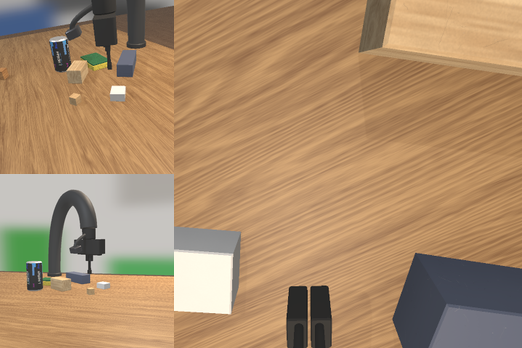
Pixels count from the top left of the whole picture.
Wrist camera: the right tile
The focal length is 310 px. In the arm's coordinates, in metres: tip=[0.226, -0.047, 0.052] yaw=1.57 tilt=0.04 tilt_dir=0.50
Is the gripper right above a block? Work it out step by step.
Block: at (193, 269)
Where the gripper would land: (306, 224)
Gap right in the picture ≈ -0.058 m
Gap up in the picture ≈ -0.013 m
Picture right, in the arm's axes = (cos(yaw), sin(yaw)) = (cos(1.57), sin(1.57)) = (0.001, 1.000)
Picture up, in the arm's axes = (-sin(yaw), cos(yaw)) = (-1.000, 0.001)
Move = gap right · picture right + gap up · picture up = -0.058 · (0.001, 1.000) + (-0.013) · (-1.000, 0.001) = (0.013, -0.058) m
Target = tip + move = (0.226, -0.047) + (0.013, -0.058) = (0.239, -0.105) m
Distance to move = √(0.013² + (-0.058)²) = 0.059 m
Lined up (within 0.02 m)? 0.059 ≥ 0.02, so no
